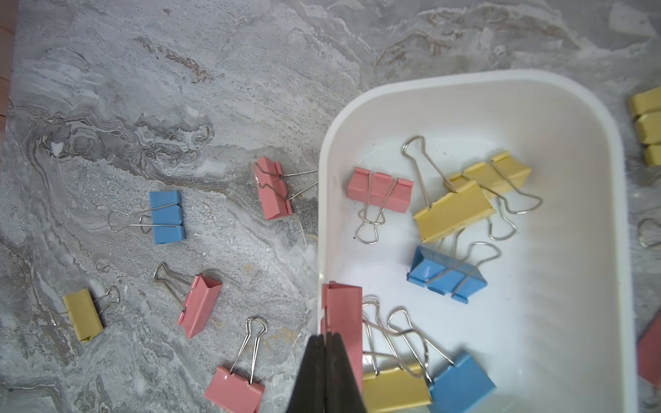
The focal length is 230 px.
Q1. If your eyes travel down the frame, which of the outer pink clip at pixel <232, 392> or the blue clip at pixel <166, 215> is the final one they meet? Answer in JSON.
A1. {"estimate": "the outer pink clip"}

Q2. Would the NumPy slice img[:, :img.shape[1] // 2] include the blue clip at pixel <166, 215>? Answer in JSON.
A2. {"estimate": "yes"}

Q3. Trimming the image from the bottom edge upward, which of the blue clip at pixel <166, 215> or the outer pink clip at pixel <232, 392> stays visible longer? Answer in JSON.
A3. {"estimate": "the blue clip"}

